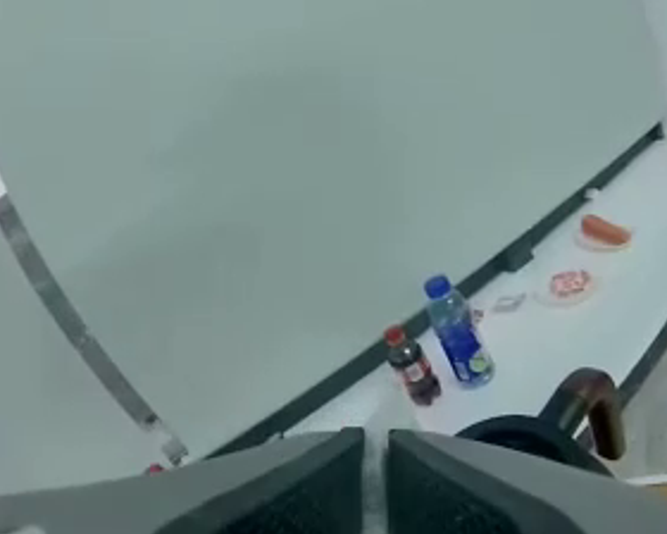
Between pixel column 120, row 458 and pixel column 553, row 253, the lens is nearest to pixel column 120, row 458.
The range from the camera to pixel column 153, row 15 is 485 millimeters.
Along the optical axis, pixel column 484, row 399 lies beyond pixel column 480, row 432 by 346 millimeters.
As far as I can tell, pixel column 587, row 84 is 758 millimeters from the camera.
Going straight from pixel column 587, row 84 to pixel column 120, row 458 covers 1358 millimeters.
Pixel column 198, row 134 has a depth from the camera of 536 millimeters.
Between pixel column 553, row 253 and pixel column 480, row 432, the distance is 761 millimeters.
